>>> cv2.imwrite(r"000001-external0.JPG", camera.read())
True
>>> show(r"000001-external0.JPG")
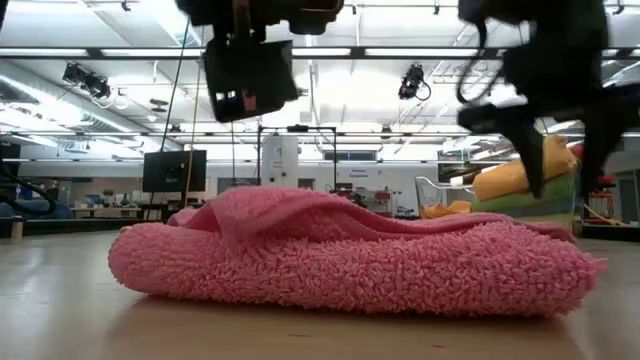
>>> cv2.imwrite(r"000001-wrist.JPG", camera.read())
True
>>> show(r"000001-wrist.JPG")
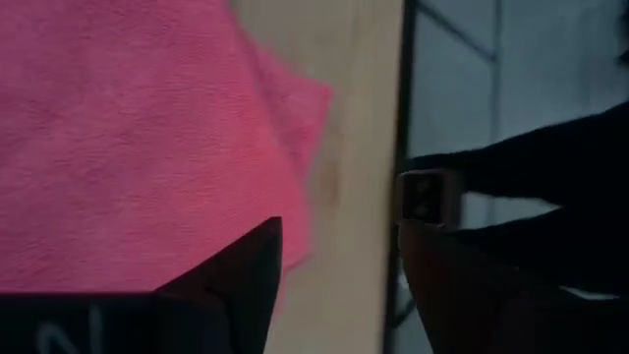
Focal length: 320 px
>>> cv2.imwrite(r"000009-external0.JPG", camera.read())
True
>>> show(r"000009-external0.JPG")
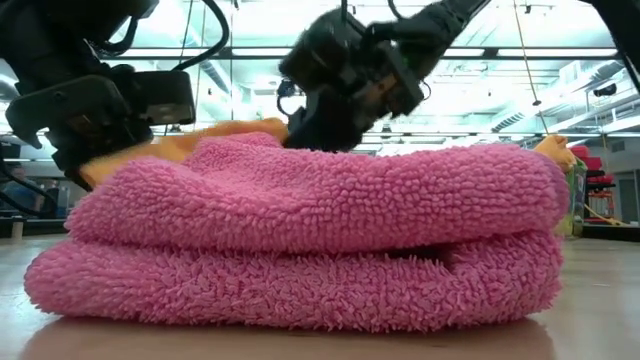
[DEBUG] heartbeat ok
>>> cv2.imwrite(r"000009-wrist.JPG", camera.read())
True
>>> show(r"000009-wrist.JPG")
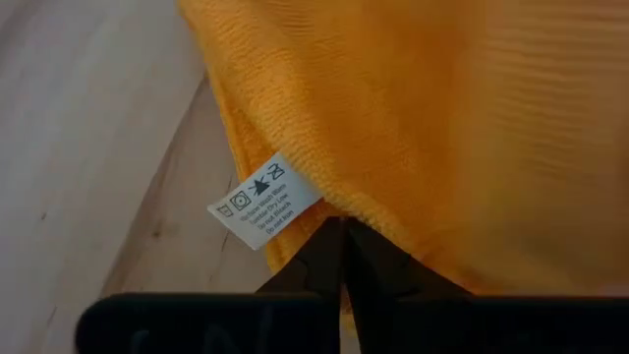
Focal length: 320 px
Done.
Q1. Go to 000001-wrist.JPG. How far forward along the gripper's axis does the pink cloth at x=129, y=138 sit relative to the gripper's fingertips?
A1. 5.4 cm

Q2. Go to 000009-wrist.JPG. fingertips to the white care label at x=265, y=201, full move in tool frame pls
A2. left: 2.6 cm, up: 1.5 cm, back: 0.4 cm

